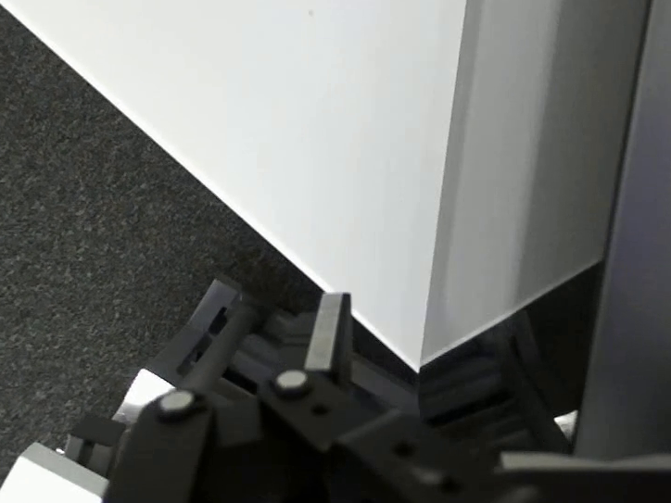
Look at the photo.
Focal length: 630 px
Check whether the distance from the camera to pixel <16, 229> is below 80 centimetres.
No.
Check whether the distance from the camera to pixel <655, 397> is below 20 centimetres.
Yes.
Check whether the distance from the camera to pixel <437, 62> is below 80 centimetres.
Yes.
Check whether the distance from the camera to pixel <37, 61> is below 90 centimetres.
No.
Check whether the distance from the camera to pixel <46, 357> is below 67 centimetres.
No.
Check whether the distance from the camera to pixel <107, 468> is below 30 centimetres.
No.
